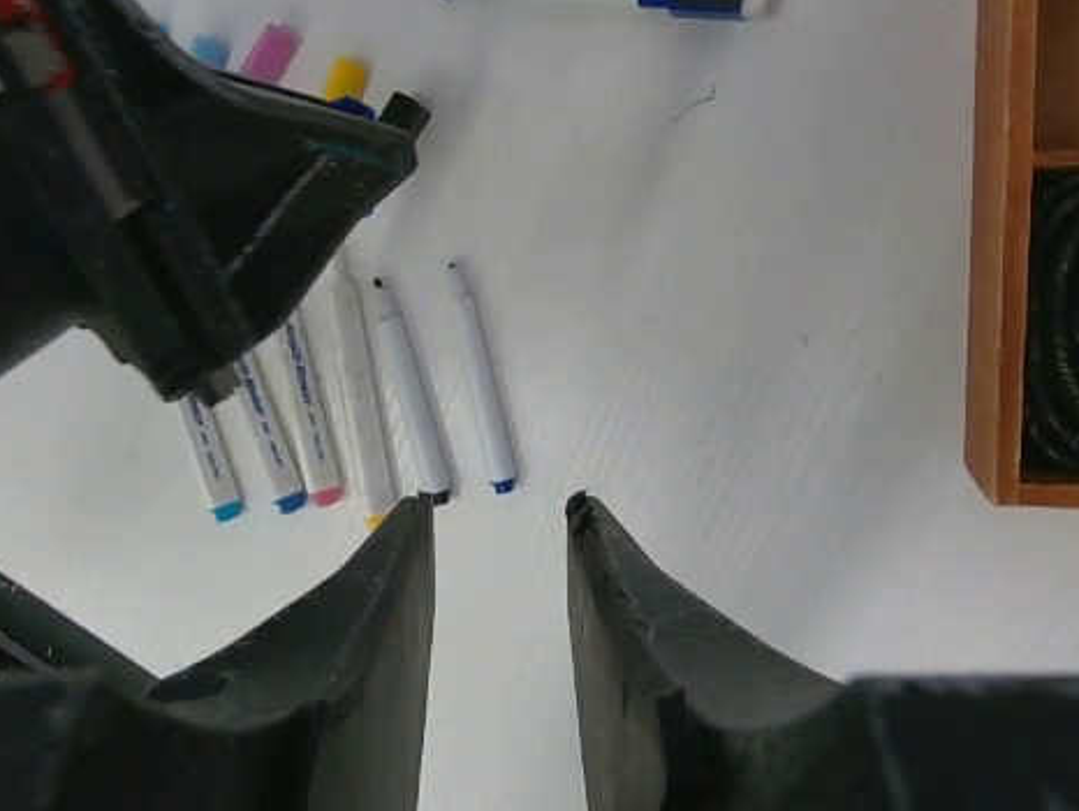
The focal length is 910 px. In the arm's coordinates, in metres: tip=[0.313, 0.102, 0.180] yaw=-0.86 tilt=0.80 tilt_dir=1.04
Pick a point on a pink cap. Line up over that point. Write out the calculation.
Pink cap: at (276, 45)
Spot straight below the gripper: (659, 388)
Offset right in the picture ≈ -0.140 m
Offset up in the picture ≈ 0.122 m
Picture right, in the arm's axes = (cos(yaw), sin(yaw)) = (cos(-0.86), sin(-0.86)) = (0.652, -0.758)
Picture up, in the arm's axes = (-sin(yaw), cos(yaw)) = (0.758, 0.652)
Move = offset right × picture right + offset up × picture up = -0.140 × (0.652, -0.758) + 0.122 × (0.758, 0.652) = (0.001, 0.186) m
Goal = tip + move = (0.313, 0.102) + (0.001, 0.186) = (0.314, 0.288) m
Length of the move = √(0.001² + 0.186²) = 0.186 m
Lined up already (within 0.02 m)? 0.186 ≥ 0.02, so no
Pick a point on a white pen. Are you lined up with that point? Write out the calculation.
White pen: at (397, 346)
Spot straight below the gripper: (659, 388)
Offset right in the picture ≈ -0.095 m
Offset up in the picture ≈ 0.013 m
Picture right, in the arm's axes = (cos(yaw), sin(yaw)) = (cos(-0.86), sin(-0.86)) = (0.652, -0.758)
Picture up, in the arm's axes = (-sin(yaw), cos(yaw)) = (0.758, 0.652)
Move = offset right × picture right + offset up × picture up = -0.095 × (0.652, -0.758) + 0.013 × (0.758, 0.652) = (-0.052, 0.080) m
Goal = tip + move = (0.313, 0.102) + (-0.052, 0.080) = (0.261, 0.182) m
Length of the move = √((-0.052)² + 0.080²) = 0.095 m
Lined up (within 0.02 m)? 0.095 ≥ 0.02, so no
